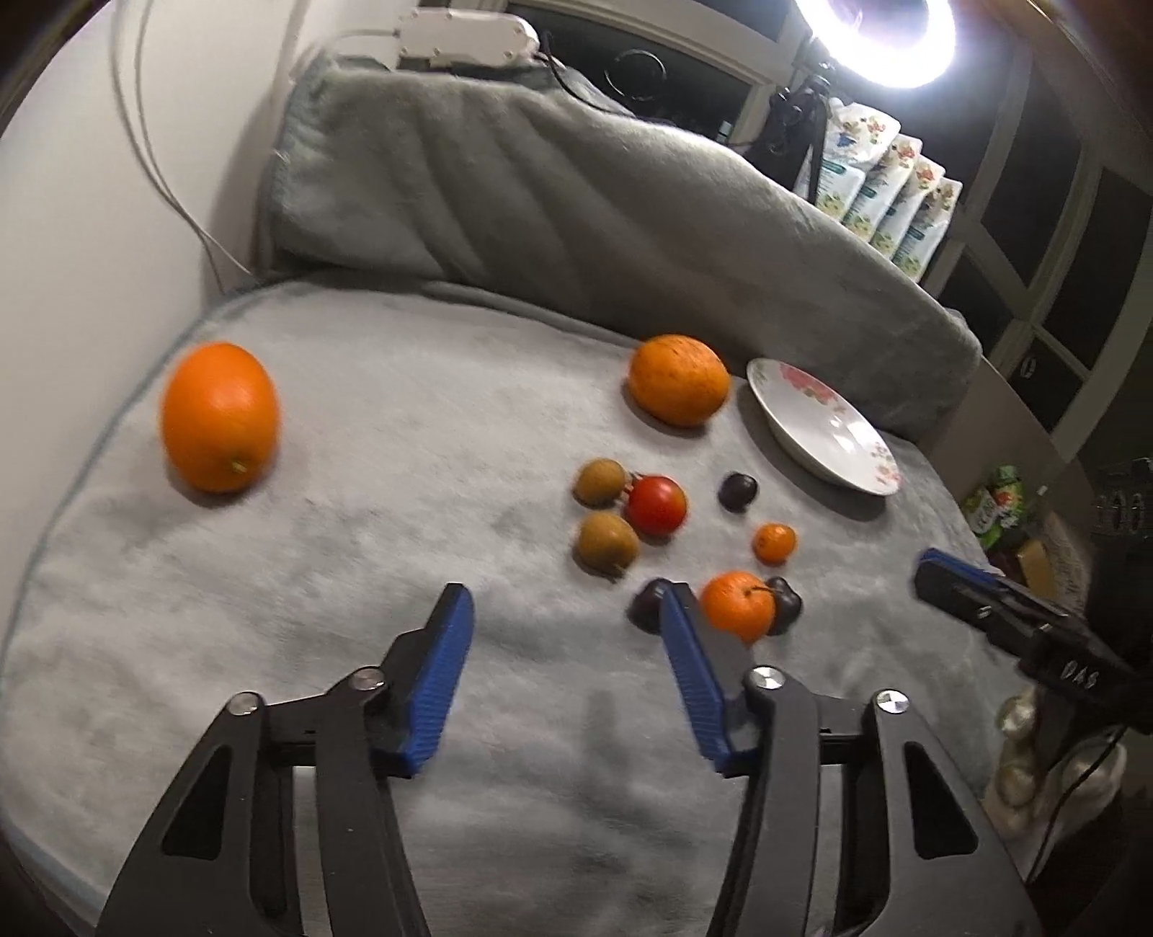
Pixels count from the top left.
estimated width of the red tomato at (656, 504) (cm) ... 3.3
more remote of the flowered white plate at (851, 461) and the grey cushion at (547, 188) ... flowered white plate
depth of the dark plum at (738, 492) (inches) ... 10.2
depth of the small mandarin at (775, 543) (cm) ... 23.6
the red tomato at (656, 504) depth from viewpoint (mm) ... 219
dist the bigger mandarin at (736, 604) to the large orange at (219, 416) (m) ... 0.235
